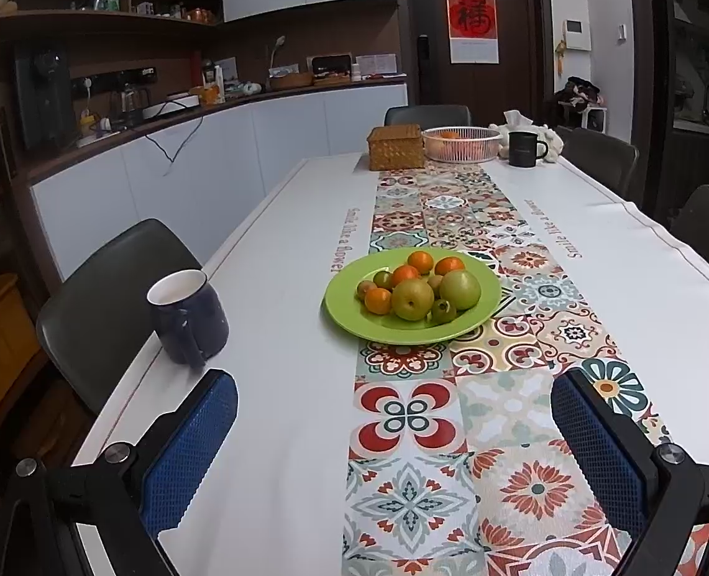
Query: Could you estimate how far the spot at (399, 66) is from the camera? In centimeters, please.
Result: 201.8cm
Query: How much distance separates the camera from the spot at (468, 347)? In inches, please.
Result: 15.6in
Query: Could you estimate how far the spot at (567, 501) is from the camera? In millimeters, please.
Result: 224mm
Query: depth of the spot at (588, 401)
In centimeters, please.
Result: 8.5cm
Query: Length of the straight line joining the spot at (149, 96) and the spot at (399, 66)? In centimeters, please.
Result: 143.7cm
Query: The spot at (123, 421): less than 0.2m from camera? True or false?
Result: false
